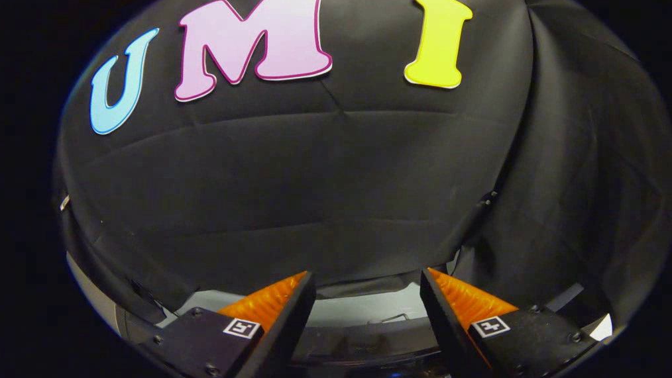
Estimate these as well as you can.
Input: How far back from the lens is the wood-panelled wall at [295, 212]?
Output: This image doesn't seem to have a wood-panelled wall in it.
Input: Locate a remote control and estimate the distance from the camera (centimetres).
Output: I don't see a remote control.
